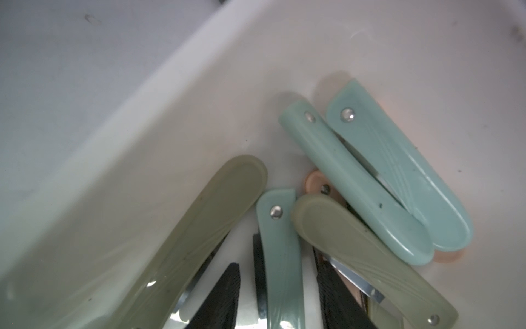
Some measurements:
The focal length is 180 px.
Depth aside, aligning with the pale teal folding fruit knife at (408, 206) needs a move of 0.064 m right and 0.033 m up.
